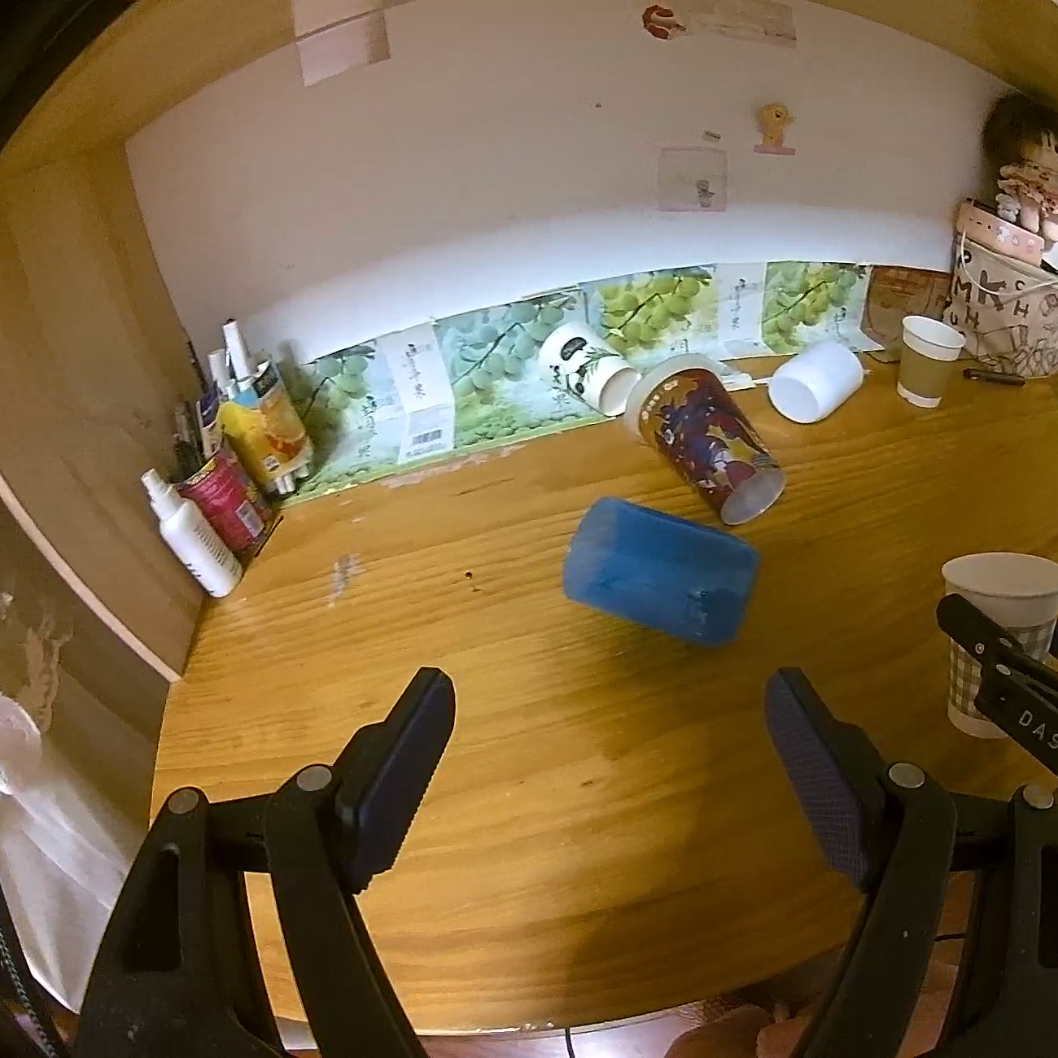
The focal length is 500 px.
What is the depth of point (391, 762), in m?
0.08
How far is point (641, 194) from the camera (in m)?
0.40
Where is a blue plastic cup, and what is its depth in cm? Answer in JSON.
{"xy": [659, 570], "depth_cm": 26.6}
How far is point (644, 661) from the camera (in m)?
0.29
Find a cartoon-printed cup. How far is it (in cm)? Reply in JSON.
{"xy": [682, 409], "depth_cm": 34.3}
